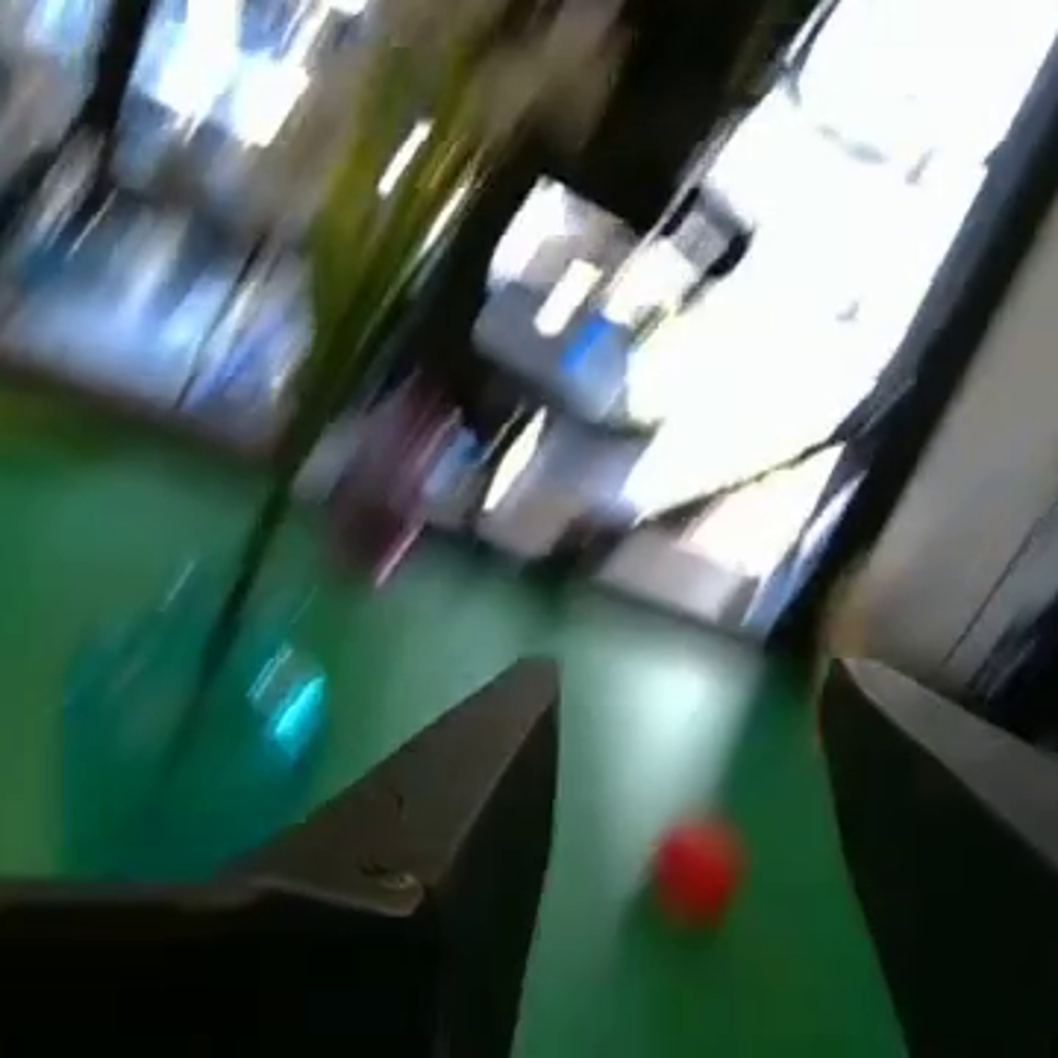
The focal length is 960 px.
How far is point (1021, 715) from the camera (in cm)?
92.3
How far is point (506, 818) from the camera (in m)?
0.081
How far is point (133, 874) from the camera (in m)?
0.326
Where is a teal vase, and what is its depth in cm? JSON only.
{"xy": [186, 765], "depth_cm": 31.2}
